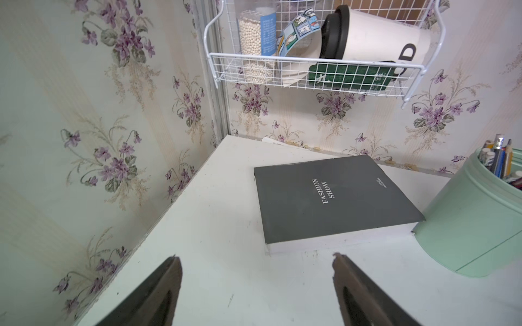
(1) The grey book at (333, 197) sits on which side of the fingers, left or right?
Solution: Going by the photo, right.
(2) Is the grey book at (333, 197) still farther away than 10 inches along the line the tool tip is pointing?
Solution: no
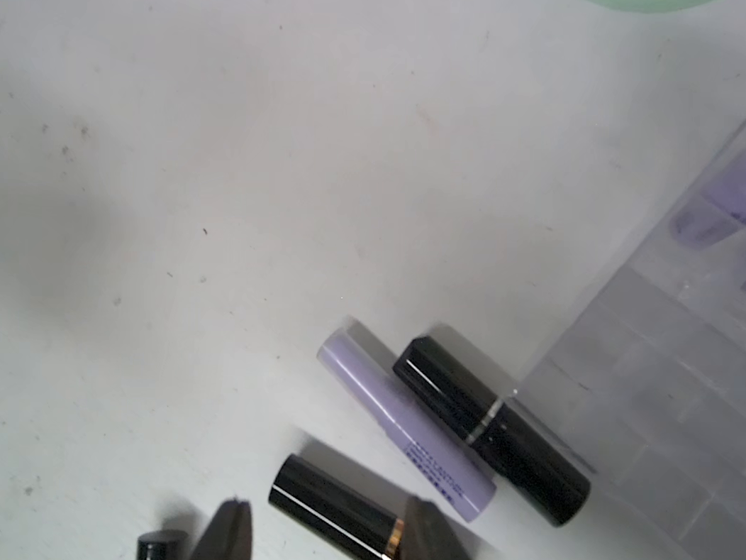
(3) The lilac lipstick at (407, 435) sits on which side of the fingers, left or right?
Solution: Going by the photo, right.
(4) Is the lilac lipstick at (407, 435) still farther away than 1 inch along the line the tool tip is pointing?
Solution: yes
